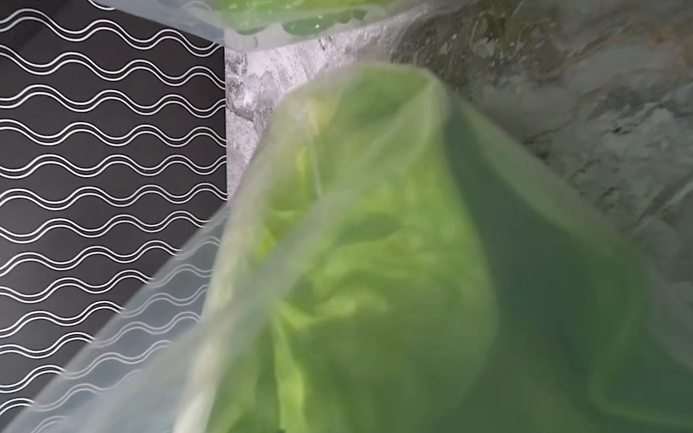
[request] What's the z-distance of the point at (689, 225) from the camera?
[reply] In camera coordinates, the point at (689, 225) has a depth of 0.105 m.
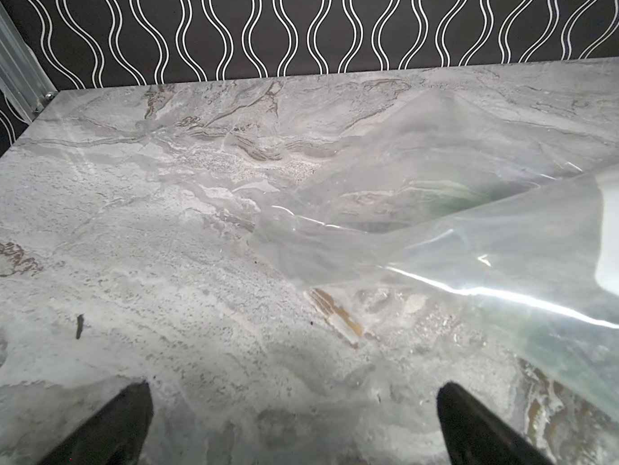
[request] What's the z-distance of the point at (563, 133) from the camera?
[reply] In camera coordinates, the point at (563, 133) has a depth of 0.291 m.
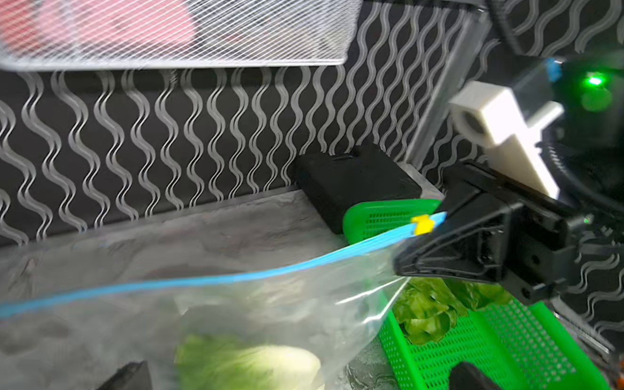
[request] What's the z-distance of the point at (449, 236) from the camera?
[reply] In camera coordinates, the point at (449, 236) has a depth of 0.233 m.
